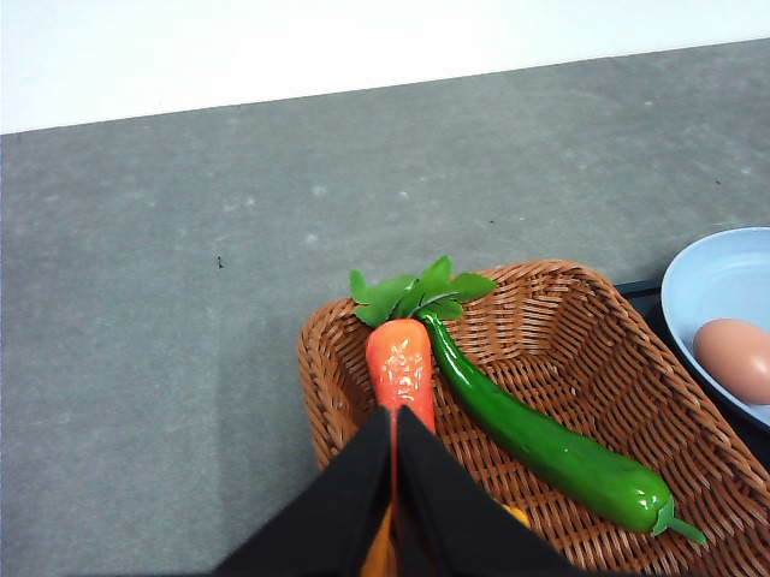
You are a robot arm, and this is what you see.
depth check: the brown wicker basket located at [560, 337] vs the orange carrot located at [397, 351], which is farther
The brown wicker basket

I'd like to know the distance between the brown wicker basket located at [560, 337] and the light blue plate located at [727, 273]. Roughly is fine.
0.17 metres

